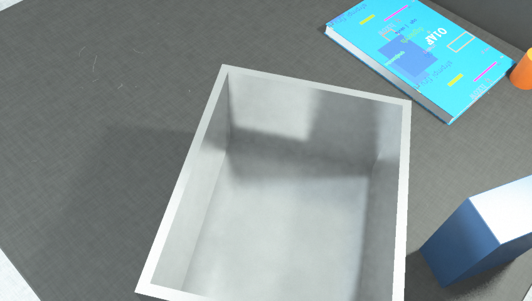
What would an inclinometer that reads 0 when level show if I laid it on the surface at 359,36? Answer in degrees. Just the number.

0

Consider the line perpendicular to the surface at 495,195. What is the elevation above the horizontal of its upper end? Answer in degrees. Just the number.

90

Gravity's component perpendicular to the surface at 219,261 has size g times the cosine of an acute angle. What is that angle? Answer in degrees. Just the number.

0

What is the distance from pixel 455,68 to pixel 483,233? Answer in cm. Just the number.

32.6

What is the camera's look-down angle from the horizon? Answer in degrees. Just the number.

56

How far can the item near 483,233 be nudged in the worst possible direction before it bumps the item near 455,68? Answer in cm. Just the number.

14.3

